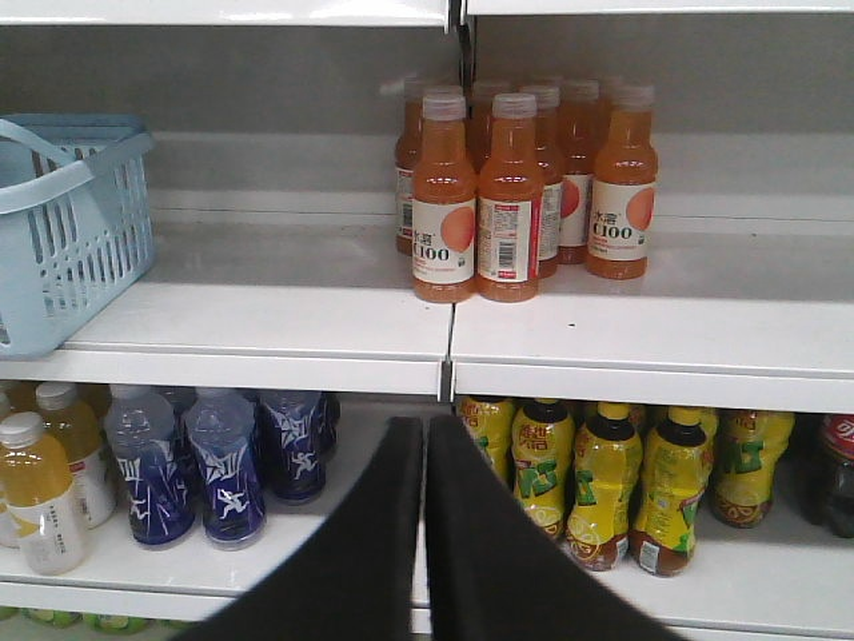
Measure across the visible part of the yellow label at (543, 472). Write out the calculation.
True span ≈ 5.3 cm
Opposite edges: (515, 470), (564, 475)
Apparent span = √((564 − 515)² + (475 − 470)²) = 49 px
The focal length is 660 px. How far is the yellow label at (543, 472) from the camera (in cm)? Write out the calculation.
Depth = focal length × true span ÷ apparent span = 660 × 5.3 ÷ 49 = 71.4 cm
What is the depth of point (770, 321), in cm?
62.1
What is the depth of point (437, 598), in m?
0.090
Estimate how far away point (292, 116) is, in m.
0.840
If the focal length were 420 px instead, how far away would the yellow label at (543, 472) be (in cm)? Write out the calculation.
Depth = focal length × true span ÷ apparent span = 420 × 5.3 ÷ 49 = 45.4 cm
